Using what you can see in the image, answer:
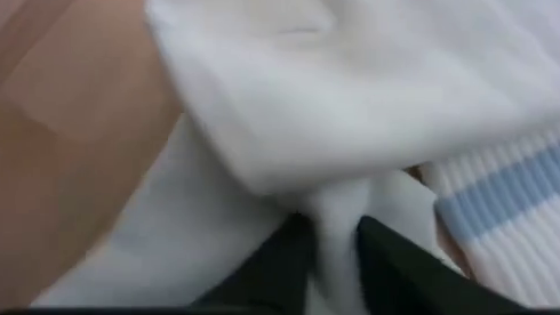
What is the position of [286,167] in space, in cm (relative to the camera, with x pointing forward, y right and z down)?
(8.8, 0.2, 0.2)

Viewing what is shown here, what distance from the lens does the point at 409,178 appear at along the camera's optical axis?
0.345 feet

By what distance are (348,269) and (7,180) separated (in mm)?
84

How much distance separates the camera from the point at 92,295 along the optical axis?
0.087 metres

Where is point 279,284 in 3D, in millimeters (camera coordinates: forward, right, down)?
(66, 0, 23)

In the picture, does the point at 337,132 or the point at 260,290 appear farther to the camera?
the point at 337,132

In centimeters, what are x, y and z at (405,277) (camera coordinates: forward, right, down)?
(6.8, 2.4, 2.3)

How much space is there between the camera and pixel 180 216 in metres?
0.092

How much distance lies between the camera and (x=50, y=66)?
0.295 feet

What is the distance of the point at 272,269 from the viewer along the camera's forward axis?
7.2 cm

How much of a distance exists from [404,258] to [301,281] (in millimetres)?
23

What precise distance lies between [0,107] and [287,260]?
0.246ft

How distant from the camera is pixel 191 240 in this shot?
92mm

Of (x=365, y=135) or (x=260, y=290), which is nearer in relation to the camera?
(x=260, y=290)

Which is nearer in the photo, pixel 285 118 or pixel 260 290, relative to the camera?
pixel 260 290

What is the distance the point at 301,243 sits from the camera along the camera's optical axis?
86mm

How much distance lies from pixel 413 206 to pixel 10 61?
0.107 meters

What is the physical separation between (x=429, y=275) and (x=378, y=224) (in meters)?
0.030

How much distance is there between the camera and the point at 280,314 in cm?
6.0

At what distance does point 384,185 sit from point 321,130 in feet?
0.091

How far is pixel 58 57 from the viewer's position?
0.296 feet
